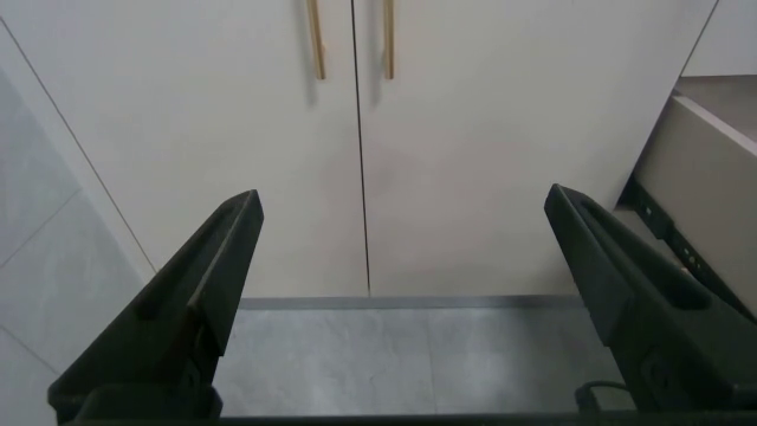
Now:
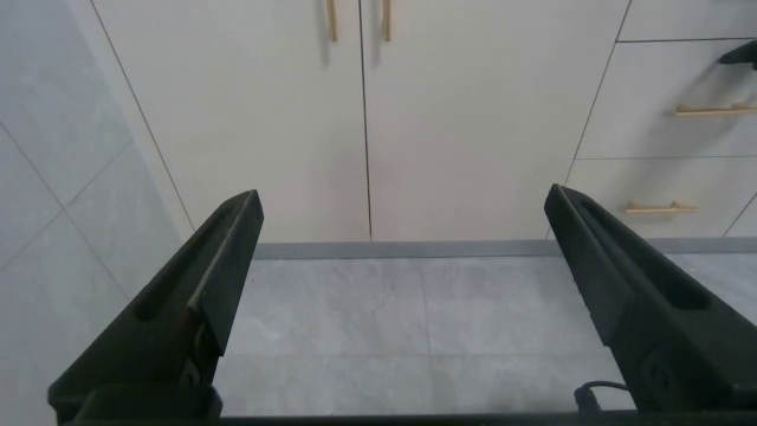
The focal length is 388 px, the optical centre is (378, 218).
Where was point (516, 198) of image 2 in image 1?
[541, 252]
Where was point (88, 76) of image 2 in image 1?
[10, 121]
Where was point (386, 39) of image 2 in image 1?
[388, 76]
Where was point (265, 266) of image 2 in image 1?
[249, 318]
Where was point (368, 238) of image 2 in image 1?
[366, 293]
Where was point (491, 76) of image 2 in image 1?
[519, 118]
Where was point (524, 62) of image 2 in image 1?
[561, 102]
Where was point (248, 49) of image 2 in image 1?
[214, 86]
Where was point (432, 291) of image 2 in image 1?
[440, 351]
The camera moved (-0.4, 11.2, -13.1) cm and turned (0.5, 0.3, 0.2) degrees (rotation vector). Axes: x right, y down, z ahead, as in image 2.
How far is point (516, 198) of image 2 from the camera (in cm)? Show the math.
Match in image 1: (541, 252)
Lens distortion: small
With the camera's turn undone = (541, 252) rotated by (-0.5, -0.3, -0.2) degrees = (539, 255)
Parallax in y = 255 − 198 = 57 px
Pixels from centre = 255 − 218 = 37 px
Depth = (focal length × move down − pixels from centre × move ahead) ÷ parallax = (388 × 11.2 − 37 × (-13.1)) ÷ 57 = (4345.6 − (-484.7)) ÷ 57 = 4830.3 ÷ 57 = 84.7 cm
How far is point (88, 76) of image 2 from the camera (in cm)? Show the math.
Match in image 1: (10, 121)
Lens distortion: small
With the camera's turn undone = (10, 121) rotated by (-0.5, -0.3, -0.2) degrees = (7, 125)
Parallax in x = 7 − 88 = -81 px
Pixels from centre = 7 − 378 = -371 px
Depth = (focal length × move right − pixels from centre × move ahead) ÷ parallax = (388 × (-0.4) − (-371) × (-13.1)) ÷ (-81) = (-155.2 − 4860.1) ÷ (-81) = -5015.3 ÷ (-81) = 61.9 cm
